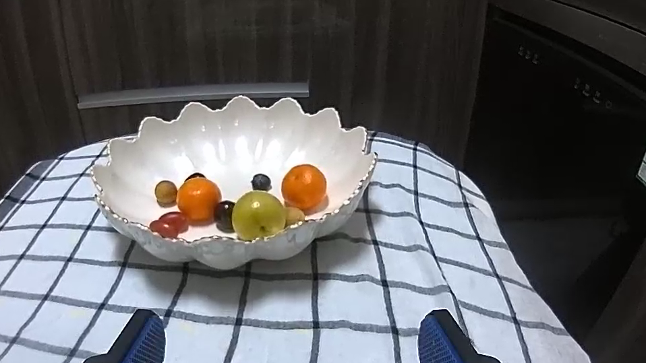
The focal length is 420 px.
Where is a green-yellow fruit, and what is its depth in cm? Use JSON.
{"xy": [257, 214], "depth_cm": 35.4}
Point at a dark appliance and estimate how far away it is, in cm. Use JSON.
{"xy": [582, 108], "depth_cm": 49.9}
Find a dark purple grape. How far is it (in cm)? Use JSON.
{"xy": [223, 211], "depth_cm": 38.7}
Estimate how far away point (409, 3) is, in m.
0.812
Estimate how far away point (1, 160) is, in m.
1.006
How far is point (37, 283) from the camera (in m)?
0.333
